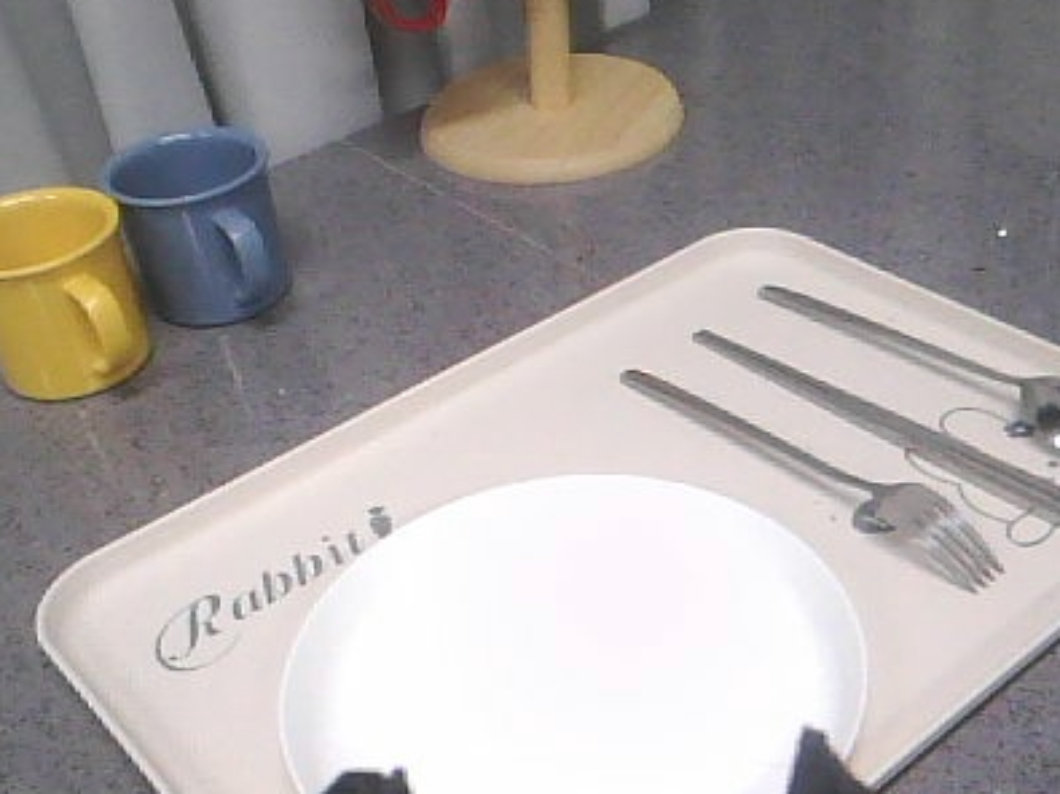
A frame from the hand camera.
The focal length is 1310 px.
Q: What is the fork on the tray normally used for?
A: It is normally used for picking up and eating food.
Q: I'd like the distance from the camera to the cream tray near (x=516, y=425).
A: Maybe 54.1 cm.
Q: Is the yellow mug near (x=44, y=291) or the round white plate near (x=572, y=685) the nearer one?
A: The closer one is the round white plate.
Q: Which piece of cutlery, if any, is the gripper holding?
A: None of the cutlery
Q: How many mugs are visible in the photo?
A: Two mugs
